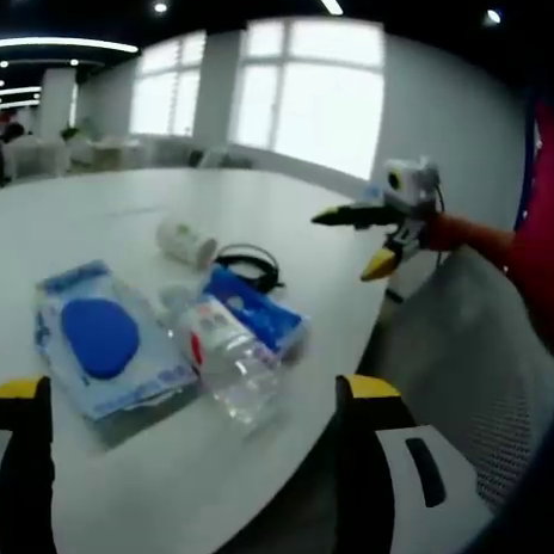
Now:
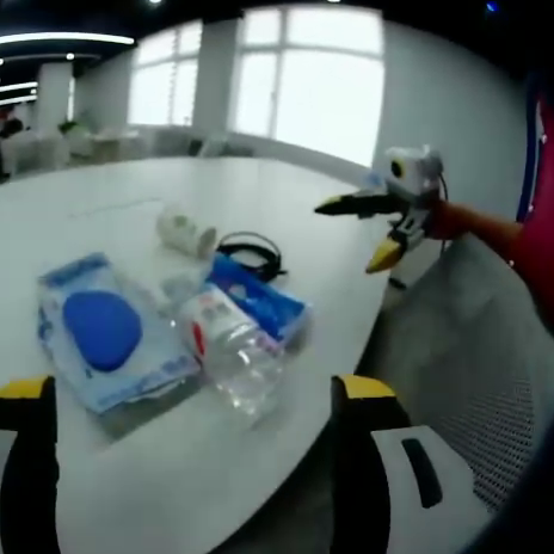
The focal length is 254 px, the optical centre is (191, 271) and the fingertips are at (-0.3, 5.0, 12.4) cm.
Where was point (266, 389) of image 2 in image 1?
[263, 400]
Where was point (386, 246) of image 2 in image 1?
[381, 255]
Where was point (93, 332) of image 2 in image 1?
[91, 340]
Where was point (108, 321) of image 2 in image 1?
[105, 329]
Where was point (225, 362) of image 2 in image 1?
[222, 372]
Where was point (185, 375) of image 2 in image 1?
[182, 384]
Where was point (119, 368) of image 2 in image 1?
[117, 376]
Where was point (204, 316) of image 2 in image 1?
[202, 326]
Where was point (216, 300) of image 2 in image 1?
[214, 311]
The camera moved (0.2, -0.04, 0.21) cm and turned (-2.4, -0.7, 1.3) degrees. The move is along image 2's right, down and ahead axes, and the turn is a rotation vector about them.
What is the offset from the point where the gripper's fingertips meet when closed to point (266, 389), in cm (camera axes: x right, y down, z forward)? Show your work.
In image 1: (263, 400)
Lens distortion: too large to triangulate
Depth ~ 18.8 cm
Right of the camera ~ 6.3 cm
Down from the camera ~ 9.8 cm
Offset = (right, down, depth) - fingertips = (6.3, 9.8, 18.8) - (-0.3, 5.0, 12.4) = (6.6, 4.8, 6.4) cm
Would closing now pinch that exact spot? no
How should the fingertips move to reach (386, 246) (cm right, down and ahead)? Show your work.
In image 1: (381, 255)
Lens distortion: too large to triangulate
Depth ~ 20.8 cm
Right of the camera ~ 20.5 cm
Down from the camera ~ -2.7 cm
Offset = (right, down, depth) - fingertips = (20.5, -2.7, 20.8) - (-0.3, 5.0, 12.4) = (20.8, -7.7, 8.4) cm
Would closing now pinch that exact spot? no
